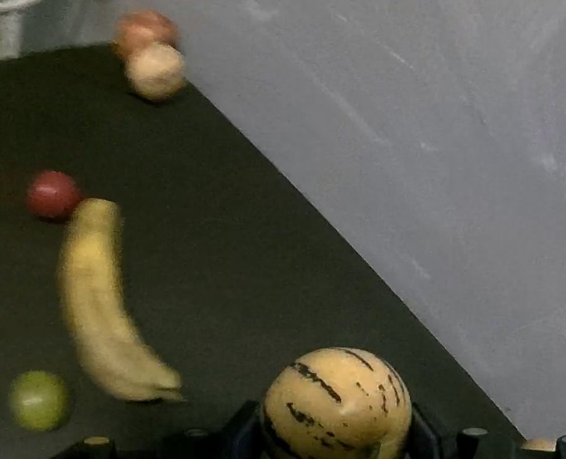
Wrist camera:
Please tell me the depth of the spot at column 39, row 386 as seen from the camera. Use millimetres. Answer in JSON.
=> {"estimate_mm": 177}
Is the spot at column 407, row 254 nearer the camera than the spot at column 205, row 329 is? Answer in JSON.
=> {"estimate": false}
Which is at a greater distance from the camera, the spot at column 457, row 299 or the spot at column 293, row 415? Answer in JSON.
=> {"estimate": "spot at column 457, row 299"}
